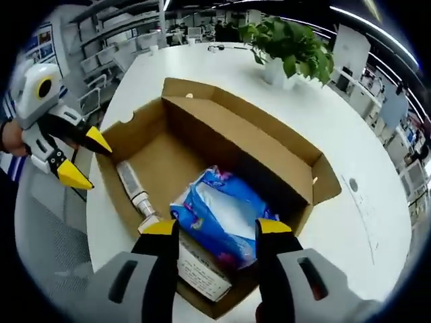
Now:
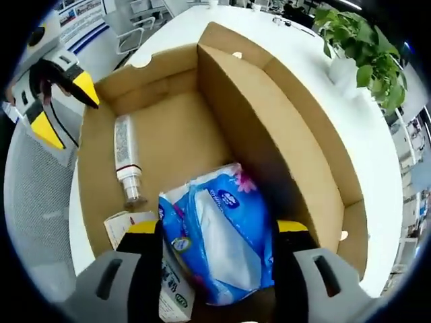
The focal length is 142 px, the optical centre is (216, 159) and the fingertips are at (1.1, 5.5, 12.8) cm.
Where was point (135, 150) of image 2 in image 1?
[140, 182]
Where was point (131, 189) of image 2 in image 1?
[147, 208]
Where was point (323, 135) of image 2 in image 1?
[268, 126]
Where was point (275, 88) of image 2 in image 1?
[221, 109]
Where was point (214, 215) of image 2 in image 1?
[212, 194]
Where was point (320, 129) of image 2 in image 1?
[264, 123]
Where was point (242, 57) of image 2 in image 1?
[193, 96]
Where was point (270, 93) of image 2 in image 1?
[219, 113]
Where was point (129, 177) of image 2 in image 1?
[143, 201]
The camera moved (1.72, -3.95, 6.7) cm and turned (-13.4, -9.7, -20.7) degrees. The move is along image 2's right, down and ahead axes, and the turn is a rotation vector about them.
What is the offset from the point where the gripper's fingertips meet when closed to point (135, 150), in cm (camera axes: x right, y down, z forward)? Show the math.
In image 1: (140, 182)
Lens distortion: significant, but it mostly cancels in the depth
Corrected for the turn = (140, 182) rotated by (13.4, 9.7, 20.7) degrees = (170, 126)
Parallax in x = 170 - 135 = 35 px
Pixels from centre = 170 - 216 = -46 px
Depth = (focal length · move right - pixels from centre · move ahead) / parallax = (142 · 1.72 - (-46) · 6.7) / 35 = (244.24 - (-308.2)) / 35 = 552.44 / 35 = 15.8 cm
Right of the camera ≈ -10.1 cm
Down from the camera ≈ -1.1 cm
From the fingertips = (right, down, depth) - fingertips = (-10.1, -1.1, 15.8) - (1.1, 5.5, 12.8) = (-11.2, -6.6, 3.0) cm
Between the fingers? no
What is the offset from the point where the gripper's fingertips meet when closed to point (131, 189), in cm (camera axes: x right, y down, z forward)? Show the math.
In image 1: (147, 208)
Lens distortion: significant, but it mostly cancels in the depth
Corrected for the turn = (147, 208) rotated by (13.4, 9.7, 20.7) degrees = (170, 151)
Parallax in x = 170 - 131 = 39 px
Pixels from centre = 170 - 216 = -46 px
Depth = (focal length · move right - pixels from centre · move ahead) / parallax = (142 · 1.72 - (-46) · 6.7) / 39 = (244.24 - (-308.2)) / 39 = 552.44 / 39 = 14.2 cm
Right of the camera ≈ -9.8 cm
Down from the camera ≈ 3.5 cm
From the fingertips = (right, down, depth) - fingertips = (-9.8, 3.5, 14.2) - (1.1, 5.5, 12.8) = (-10.9, -2.0, 1.4) cm
Between the fingers? no
